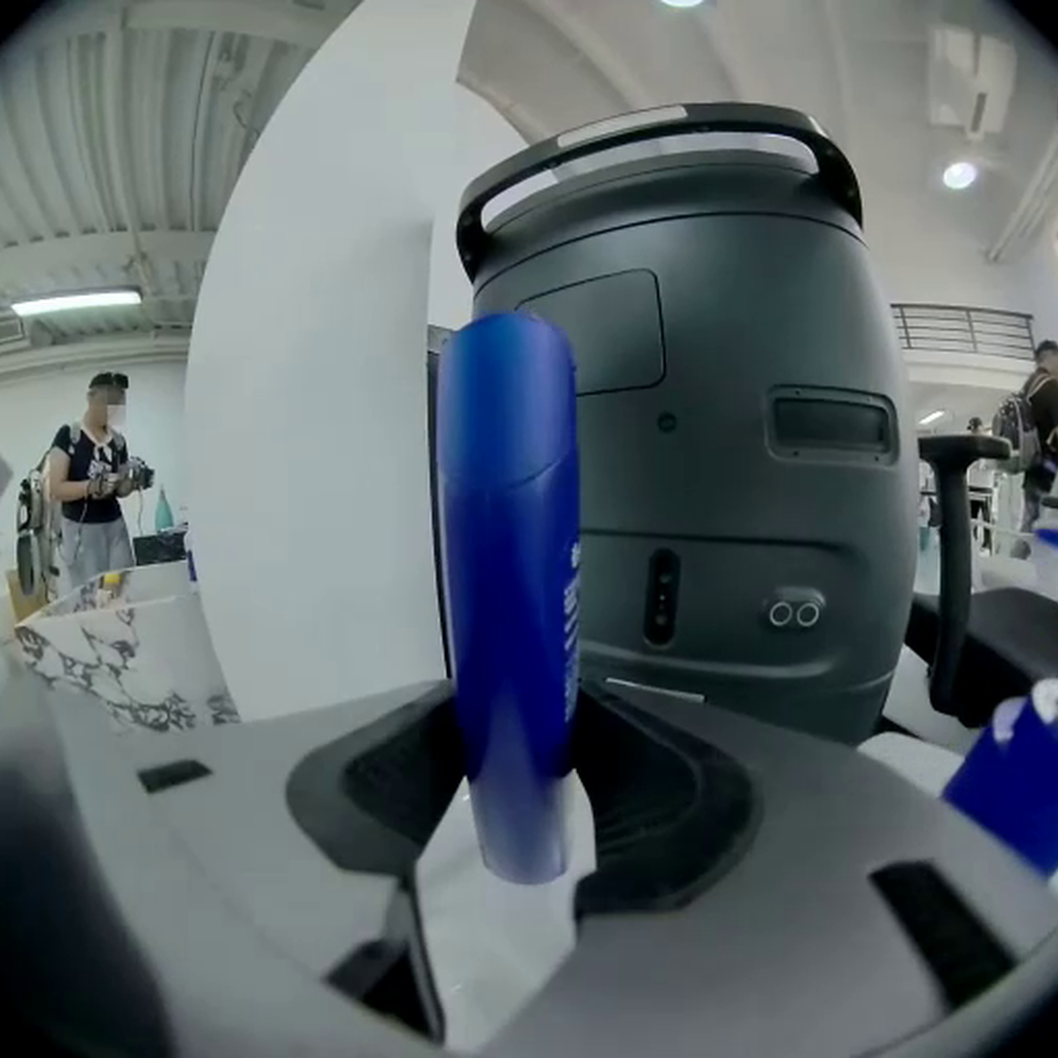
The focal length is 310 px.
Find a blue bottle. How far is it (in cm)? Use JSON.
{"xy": [509, 600], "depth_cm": 6.2}
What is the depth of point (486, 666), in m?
0.065
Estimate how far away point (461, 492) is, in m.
0.062
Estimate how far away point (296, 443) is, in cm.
24.5
